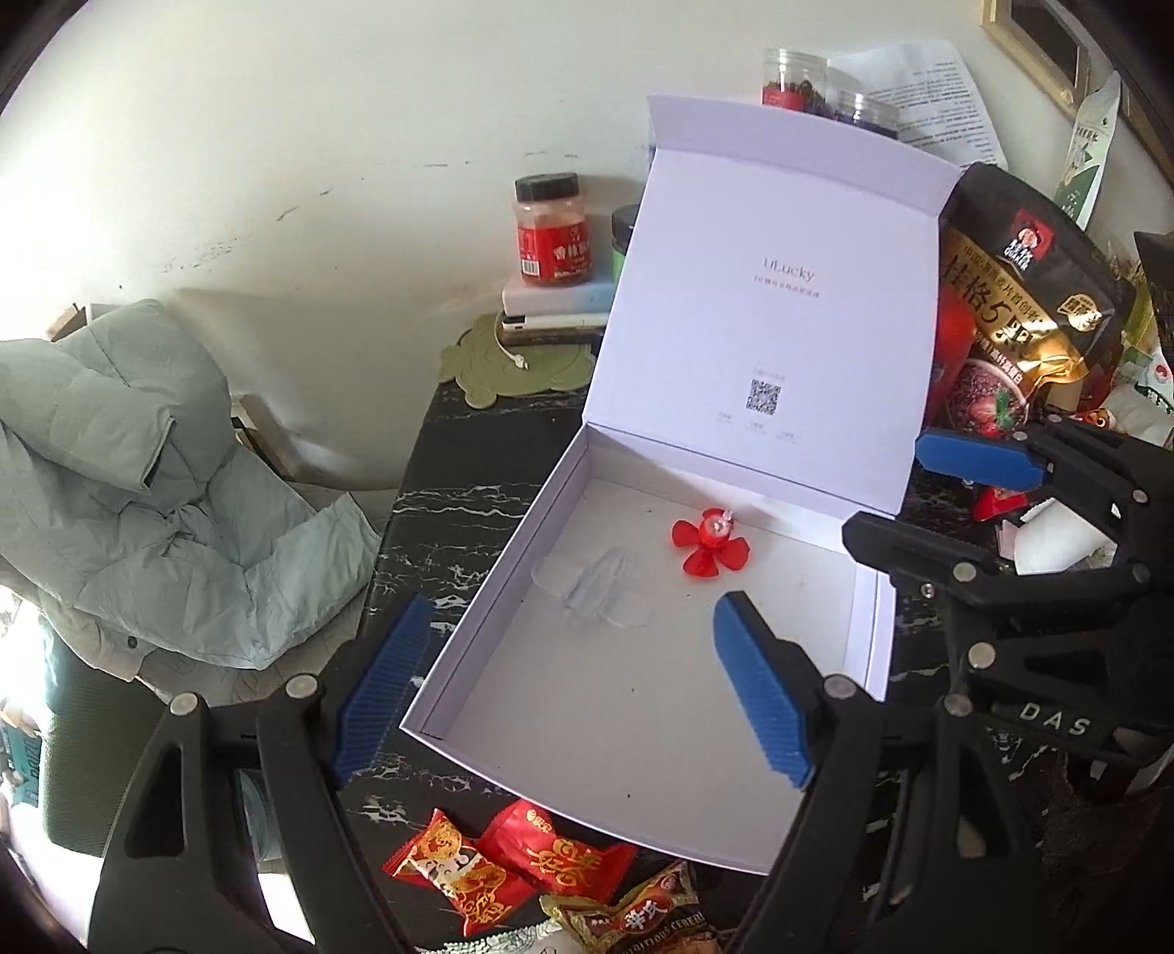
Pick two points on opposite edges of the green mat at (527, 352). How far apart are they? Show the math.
Physical span ≈ 14.4 cm
Opposite edges: (439, 371), (575, 343)
Span in the image = sqrt((575 - 439)^2 + (371 - 343)^2) = 139 px
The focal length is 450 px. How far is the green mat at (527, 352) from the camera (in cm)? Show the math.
Distance = focal length * physical span / span in the image = 450 * 14.4 / 139 = 46.6 cm
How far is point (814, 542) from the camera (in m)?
0.286
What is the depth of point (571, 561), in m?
0.296
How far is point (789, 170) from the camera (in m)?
0.245
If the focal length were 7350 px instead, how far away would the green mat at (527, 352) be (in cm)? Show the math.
Distance = focal length * physical span / span in the image = 7350 * 14.4 / 139 = 761.4 cm
